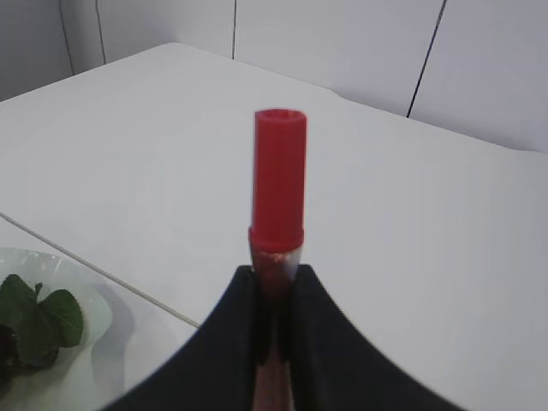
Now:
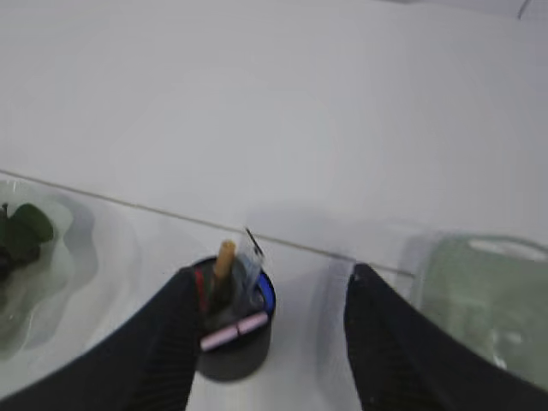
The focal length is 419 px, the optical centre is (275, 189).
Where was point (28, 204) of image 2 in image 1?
[65, 290]
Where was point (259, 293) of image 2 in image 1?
out of view
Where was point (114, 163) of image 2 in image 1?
[177, 261]
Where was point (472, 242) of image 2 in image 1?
out of view
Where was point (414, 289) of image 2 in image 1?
out of view
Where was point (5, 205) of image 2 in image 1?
[39, 285]
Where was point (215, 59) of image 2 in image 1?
[309, 172]
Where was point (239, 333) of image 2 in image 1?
out of view
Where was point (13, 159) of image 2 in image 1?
[68, 235]
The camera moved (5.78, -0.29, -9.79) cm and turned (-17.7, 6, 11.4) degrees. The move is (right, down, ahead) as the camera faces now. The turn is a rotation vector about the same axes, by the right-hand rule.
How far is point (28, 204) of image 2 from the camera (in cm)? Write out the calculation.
Same point in image 1: (65, 290)
Lens distortion: small
With the camera's turn undone = (65, 290) rotated by (17.7, -6, -11.4) degrees = (29, 206)
Shift in y = 206 − 204 = 2 px, too small to triangulate
Estimated depth ≈ 44.1 cm
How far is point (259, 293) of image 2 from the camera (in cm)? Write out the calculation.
Same point in image 1: out of view, so can't triangulate
Estimated depth ≈ 31.8 cm
